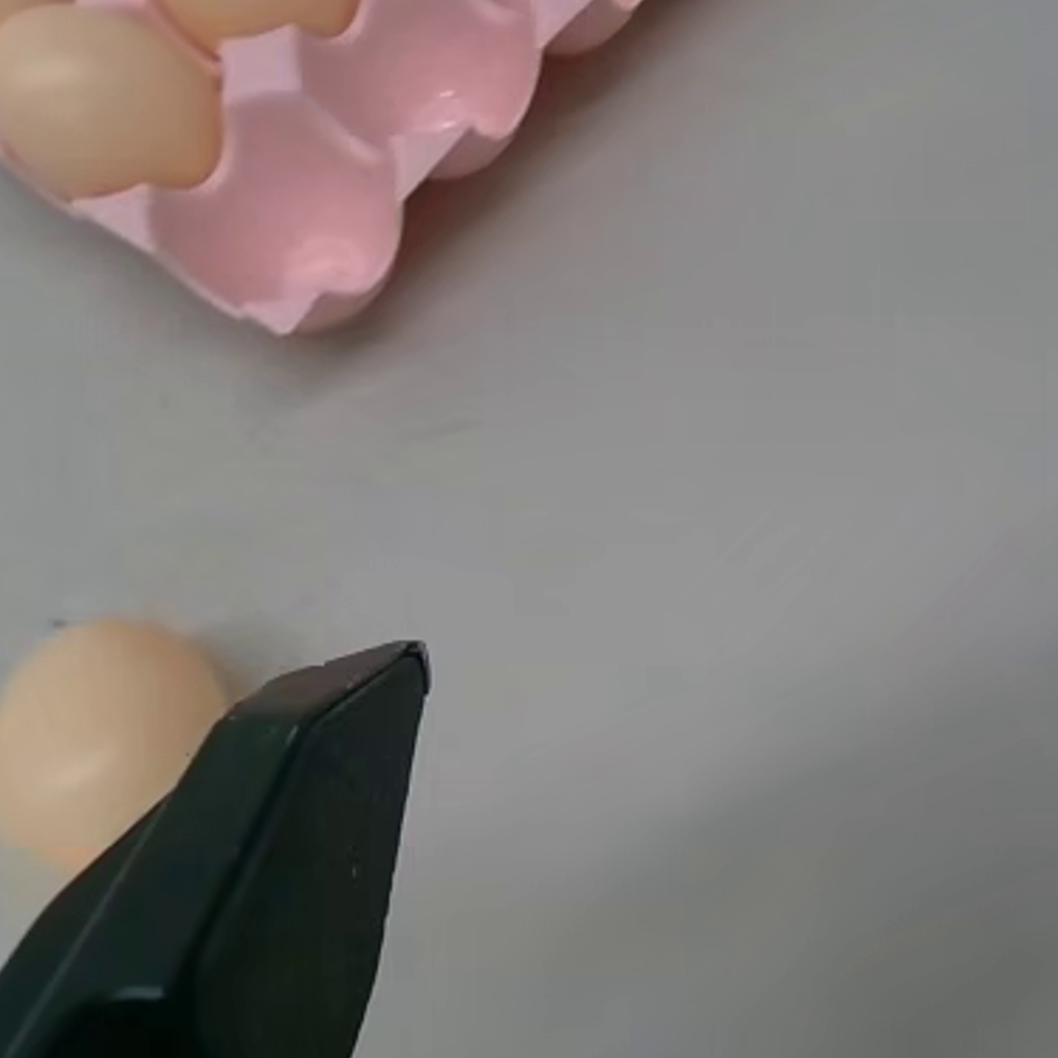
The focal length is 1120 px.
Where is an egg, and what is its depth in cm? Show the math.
Location: (100, 720)
Opposite edges: (15, 846), (162, 629)
Apparent size = √((162 − 15)² + (846 − 629)²) = 262 px
Real size ≈ 4.0 cm
Distance from the camera = focal length × real size / apparent size = 1120 × 4.0 / 262 = 17.1 cm
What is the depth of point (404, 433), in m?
0.22
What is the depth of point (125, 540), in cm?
21.4
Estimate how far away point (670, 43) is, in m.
0.25
